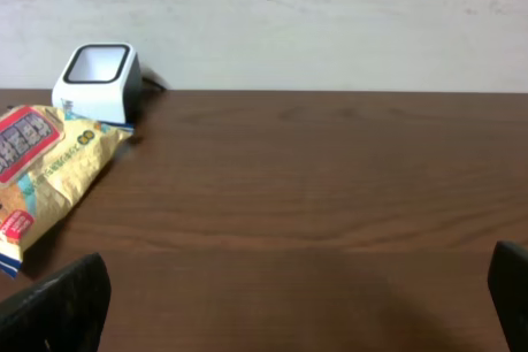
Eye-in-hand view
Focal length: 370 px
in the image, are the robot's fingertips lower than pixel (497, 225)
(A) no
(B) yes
B
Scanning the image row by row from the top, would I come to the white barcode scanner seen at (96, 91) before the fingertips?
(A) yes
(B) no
A
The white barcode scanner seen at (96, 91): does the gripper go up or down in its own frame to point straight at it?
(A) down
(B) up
A
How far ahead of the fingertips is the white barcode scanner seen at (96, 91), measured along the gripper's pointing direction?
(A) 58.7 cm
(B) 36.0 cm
B
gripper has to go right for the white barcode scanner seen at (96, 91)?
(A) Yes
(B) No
B
